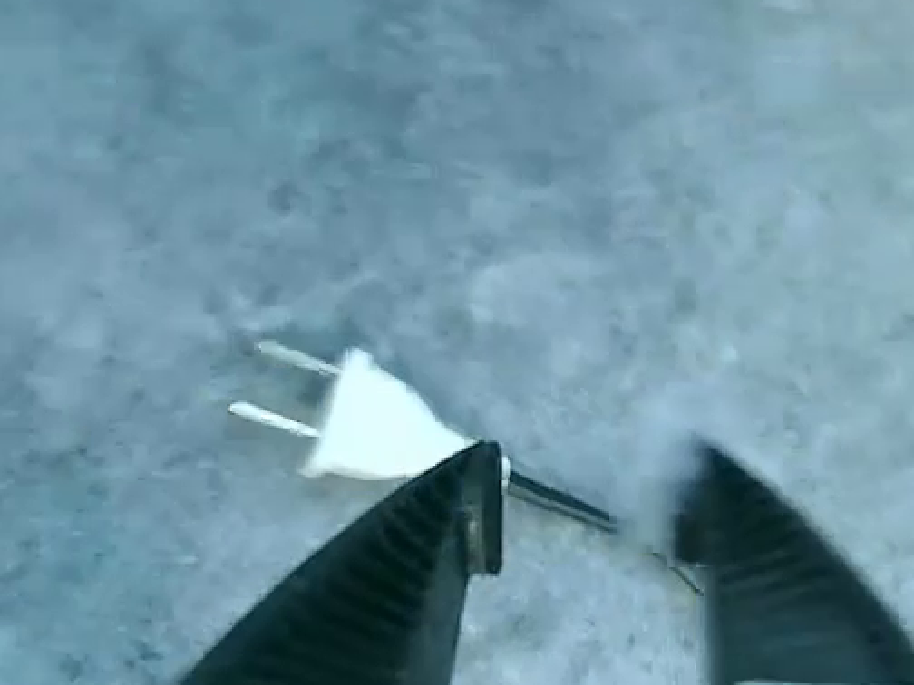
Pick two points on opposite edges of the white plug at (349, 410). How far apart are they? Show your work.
Physical size ≈ 2.3 cm
Opposite edges: (303, 465), (383, 372)
Size in the image = √((383 − 303)² + (465 − 372)²) = 123 px
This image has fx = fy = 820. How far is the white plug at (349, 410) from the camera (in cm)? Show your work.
Depth = focal length × physical size / size in the image = 820 × 2.3 / 123 = 15.3 cm
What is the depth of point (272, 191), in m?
0.145
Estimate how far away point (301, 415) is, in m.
0.154
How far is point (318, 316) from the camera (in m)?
0.151
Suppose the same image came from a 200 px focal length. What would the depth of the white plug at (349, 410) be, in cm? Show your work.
Depth = focal length × physical size / size in the image = 200 × 2.3 / 123 = 3.7 cm
